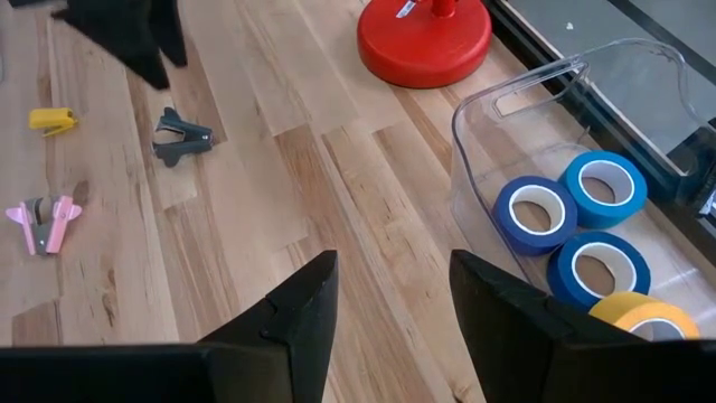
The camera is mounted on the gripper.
Pushing a blind up over this picture from the bottom, which disappears first: the pink staple remover at (43, 234) or the yellow roll at (628, 309)?
the yellow roll
If I flick the yellow roll at (628, 309) sideways toward whichever left-or-right border of the image is closest, does it go left or right?
right
If the pink staple remover at (43, 234) is pushed straight away from the yellow roll at (628, 309), which way does the pink staple remover at (43, 234) slide in the image, left or right?
left
Fill the blank with left or right so the sentence is correct for the camera view: 'The gripper is not to the ___ of the pink staple remover at (43, 234).'
left
